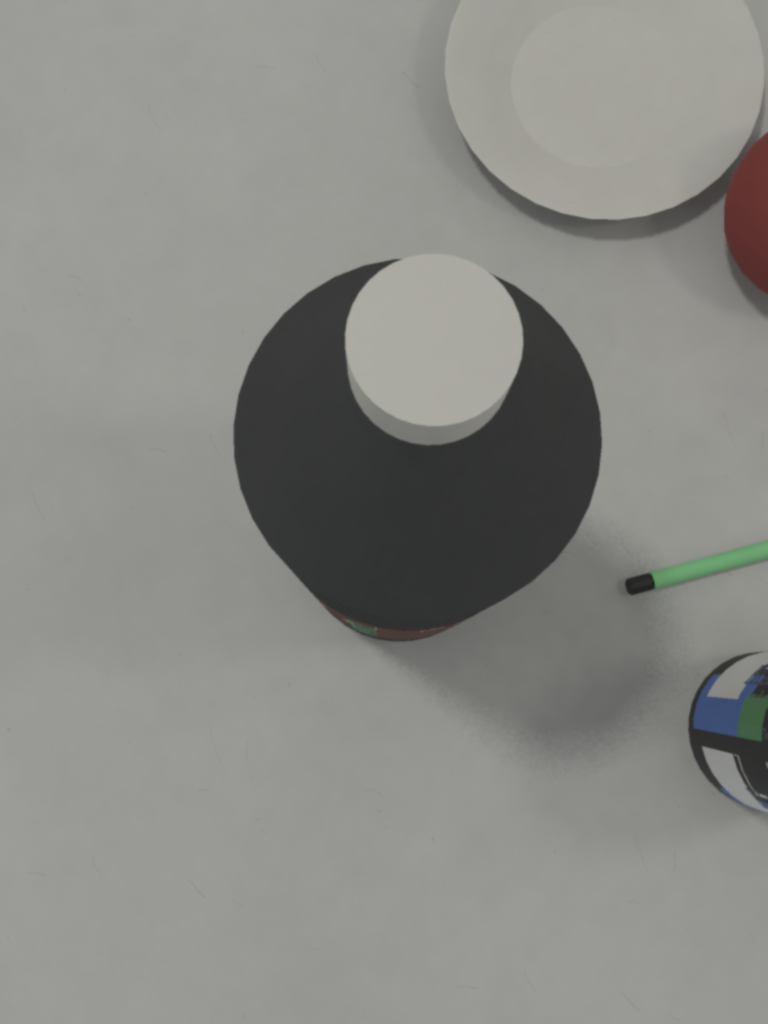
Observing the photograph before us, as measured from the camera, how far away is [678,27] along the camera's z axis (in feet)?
1.713

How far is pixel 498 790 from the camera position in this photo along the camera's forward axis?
1.578 ft

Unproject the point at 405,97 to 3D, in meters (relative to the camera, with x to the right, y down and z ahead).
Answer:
(0.010, -0.195, 0.525)

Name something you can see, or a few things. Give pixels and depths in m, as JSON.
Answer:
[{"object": "bottle", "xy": [416, 443], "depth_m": 0.201}]

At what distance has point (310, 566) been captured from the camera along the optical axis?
0.255 meters

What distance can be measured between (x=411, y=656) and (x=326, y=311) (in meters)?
0.269

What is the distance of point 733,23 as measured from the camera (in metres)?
0.511

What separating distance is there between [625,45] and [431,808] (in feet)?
1.190

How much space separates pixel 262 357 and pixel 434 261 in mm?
81

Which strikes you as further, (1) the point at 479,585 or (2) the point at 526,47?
(2) the point at 526,47

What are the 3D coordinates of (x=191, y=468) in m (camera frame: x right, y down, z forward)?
(-0.086, -0.020, 0.500)

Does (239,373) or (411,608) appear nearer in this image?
(411,608)

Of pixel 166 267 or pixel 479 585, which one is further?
pixel 166 267

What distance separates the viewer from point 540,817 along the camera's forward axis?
0.480m

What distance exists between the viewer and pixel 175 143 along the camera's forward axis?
52.1 cm

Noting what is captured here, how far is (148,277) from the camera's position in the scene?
51.2 centimetres

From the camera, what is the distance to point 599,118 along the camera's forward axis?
51.9 centimetres

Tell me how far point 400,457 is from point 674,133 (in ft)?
1.220
